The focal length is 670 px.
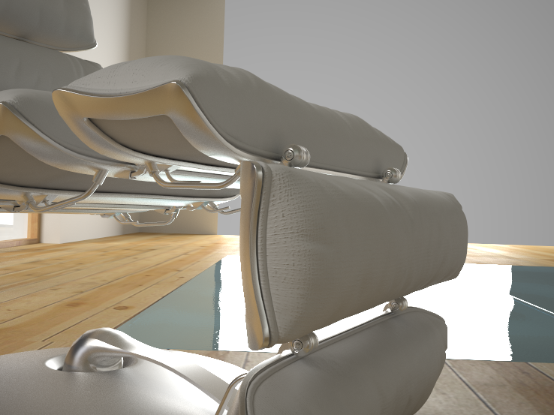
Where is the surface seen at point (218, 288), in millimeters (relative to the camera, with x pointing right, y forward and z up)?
(-190, 2183, -265)

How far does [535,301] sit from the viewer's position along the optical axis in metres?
2.11

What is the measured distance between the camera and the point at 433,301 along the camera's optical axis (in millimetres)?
2035

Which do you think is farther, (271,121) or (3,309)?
(3,309)

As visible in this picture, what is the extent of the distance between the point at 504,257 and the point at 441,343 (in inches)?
146

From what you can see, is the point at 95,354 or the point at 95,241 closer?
the point at 95,354

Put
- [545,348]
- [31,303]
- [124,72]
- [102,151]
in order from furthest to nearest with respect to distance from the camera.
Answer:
[31,303], [545,348], [102,151], [124,72]

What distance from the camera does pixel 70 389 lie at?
29.3 inches

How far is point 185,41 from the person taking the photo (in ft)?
20.7

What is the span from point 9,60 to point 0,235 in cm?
300

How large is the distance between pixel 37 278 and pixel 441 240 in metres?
1.91

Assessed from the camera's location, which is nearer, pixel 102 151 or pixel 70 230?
pixel 102 151

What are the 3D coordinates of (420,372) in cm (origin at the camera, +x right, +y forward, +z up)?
(16, 75, -19)

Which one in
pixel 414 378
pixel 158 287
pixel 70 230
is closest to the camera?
pixel 414 378

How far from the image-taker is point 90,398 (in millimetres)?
726

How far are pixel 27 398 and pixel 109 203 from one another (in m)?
0.25

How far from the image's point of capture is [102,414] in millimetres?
693

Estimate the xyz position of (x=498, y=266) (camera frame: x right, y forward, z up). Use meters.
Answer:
(1.16, 3.49, -0.31)

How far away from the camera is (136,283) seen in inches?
89.0

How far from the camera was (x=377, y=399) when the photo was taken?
62cm

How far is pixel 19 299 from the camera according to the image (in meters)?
1.80

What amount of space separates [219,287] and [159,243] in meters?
2.47

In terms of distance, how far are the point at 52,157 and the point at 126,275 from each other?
196cm
